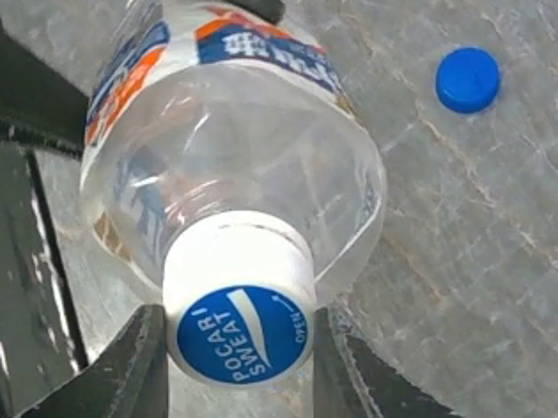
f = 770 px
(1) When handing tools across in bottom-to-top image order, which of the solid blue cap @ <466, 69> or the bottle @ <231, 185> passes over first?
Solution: the bottle
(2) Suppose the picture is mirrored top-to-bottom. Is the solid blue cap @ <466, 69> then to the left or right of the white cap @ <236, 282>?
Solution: right
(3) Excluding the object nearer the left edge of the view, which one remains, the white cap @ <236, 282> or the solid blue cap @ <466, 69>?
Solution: the solid blue cap
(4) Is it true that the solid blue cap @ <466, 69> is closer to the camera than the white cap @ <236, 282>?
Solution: no
